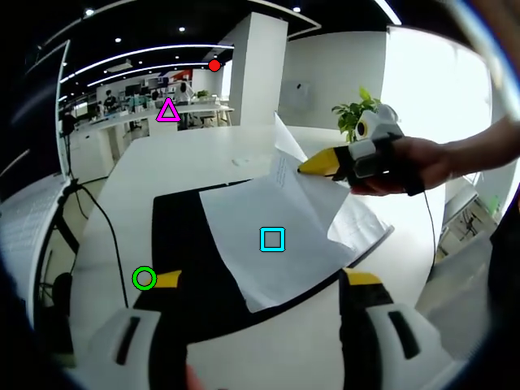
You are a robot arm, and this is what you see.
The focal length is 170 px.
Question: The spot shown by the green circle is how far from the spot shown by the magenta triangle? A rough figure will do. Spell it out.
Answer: Two thousand eight hundred seventy-six millimetres.

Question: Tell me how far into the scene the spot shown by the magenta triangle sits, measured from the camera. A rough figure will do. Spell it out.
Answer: Two thousand two hundred twenty-six millimetres.

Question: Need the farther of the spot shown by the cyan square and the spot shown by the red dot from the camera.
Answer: The spot shown by the red dot.

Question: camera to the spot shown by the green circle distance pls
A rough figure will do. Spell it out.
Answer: One hundred eighty-five millimetres.

